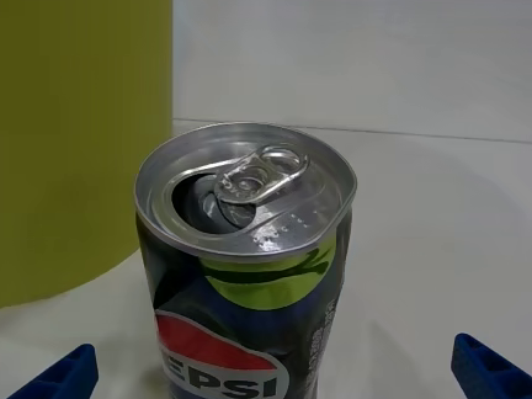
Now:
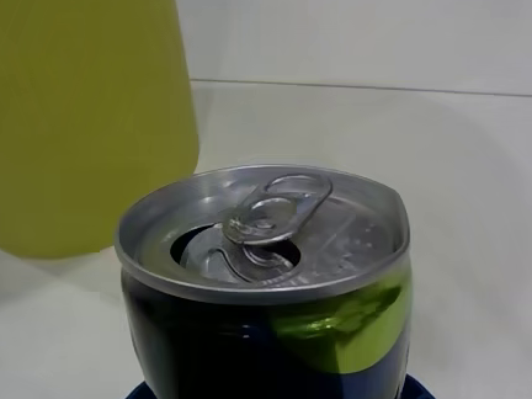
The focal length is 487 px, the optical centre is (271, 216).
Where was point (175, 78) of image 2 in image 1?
[163, 84]
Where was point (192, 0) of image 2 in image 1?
hidden
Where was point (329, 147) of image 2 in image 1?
hidden
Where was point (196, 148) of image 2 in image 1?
hidden
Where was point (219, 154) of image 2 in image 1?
hidden
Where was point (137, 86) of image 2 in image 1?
[129, 78]
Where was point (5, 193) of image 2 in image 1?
out of view
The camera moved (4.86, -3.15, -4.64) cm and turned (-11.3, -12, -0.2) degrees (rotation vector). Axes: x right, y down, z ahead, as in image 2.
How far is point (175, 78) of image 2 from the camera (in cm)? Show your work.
Match in image 1: (163, 84)
Lens distortion: small
Corrected for the turn = (163, 84) rotated by (11.3, 12, 0.2) degrees = (264, -22)
Disparity in y = -22 - 78 = -100 px
Pixels from centre = -22 - 216 = -238 px
Depth = (focal length * move down - pixels from centre * move ahead) / disparity = (487 * (-3.15) - (-238) * (-4.64)) / (-100) = (-1534.05 - 1104.32) / (-100) = -2638.37 / (-100) = 26.4 cm
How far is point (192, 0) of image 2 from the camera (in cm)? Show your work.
Match in image 1: hidden, so can't triangulate
Estimated depth ≈ 46.1 cm
